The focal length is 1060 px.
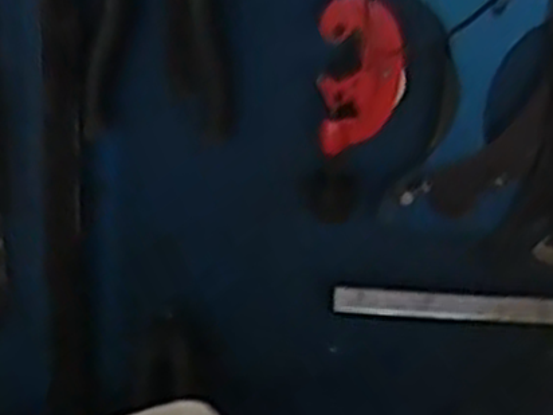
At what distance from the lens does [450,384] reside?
2.672 ft

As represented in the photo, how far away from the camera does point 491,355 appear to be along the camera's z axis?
0.793 meters

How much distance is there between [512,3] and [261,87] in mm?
172

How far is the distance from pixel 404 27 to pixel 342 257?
16.7 centimetres

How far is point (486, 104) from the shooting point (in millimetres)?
709

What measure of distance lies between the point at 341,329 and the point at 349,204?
10.4cm

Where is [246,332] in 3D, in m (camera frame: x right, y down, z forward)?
(-0.022, 0.090, 0.761)

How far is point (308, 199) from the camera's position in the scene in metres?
0.718

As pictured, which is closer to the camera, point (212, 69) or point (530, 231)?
point (212, 69)

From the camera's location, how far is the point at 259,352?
30.17 inches

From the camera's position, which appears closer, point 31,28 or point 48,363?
point 31,28

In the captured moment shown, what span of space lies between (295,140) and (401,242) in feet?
0.357

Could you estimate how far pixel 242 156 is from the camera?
0.703 metres

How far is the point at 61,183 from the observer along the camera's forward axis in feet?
2.269

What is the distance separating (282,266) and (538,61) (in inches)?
8.77

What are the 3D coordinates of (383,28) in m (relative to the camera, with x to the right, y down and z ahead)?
(0.067, -0.112, 0.663)

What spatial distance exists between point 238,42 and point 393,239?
17.9 cm

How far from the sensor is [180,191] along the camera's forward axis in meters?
0.713

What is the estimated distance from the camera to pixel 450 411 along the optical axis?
0.825m

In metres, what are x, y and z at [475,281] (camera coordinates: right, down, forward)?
(0.143, 0.053, 0.758)

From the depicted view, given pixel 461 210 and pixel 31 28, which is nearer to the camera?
pixel 31 28
